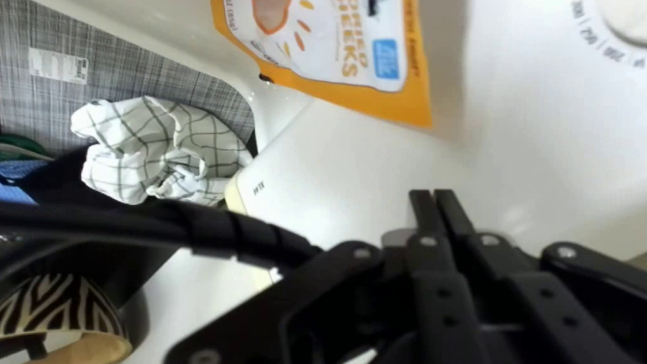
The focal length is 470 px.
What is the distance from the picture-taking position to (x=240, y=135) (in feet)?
2.42

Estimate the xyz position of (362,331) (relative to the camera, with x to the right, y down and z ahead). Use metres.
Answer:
(0.010, 0.040, 0.122)

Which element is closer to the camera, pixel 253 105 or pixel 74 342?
pixel 253 105

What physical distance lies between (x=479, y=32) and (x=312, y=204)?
0.453ft

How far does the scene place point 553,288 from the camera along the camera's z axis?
3.97 inches

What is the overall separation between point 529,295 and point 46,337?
129.7 centimetres

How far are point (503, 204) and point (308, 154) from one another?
0.421ft

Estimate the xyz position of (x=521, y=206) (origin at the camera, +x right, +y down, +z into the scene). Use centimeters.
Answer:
(9.0, 1.1, 20.6)

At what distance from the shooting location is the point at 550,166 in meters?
0.20

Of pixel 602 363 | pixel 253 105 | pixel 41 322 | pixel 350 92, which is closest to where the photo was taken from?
pixel 602 363

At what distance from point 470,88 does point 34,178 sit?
0.76 m

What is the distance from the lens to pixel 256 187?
0.33 m

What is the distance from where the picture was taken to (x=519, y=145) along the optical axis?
0.675 feet

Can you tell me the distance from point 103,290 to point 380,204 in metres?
1.14

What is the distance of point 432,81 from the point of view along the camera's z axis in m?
0.23

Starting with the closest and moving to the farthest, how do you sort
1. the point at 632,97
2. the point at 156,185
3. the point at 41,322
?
1. the point at 632,97
2. the point at 156,185
3. the point at 41,322

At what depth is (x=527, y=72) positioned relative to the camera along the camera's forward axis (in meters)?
0.20

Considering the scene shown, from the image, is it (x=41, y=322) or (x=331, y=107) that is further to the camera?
(x=41, y=322)

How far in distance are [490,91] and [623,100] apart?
54 millimetres

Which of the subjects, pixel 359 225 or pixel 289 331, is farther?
pixel 359 225

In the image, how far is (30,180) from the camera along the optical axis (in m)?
0.77

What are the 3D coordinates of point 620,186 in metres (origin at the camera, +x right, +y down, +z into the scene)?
(0.120, 0.002, 0.182)

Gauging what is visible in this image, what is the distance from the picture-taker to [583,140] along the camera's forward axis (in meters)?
0.19
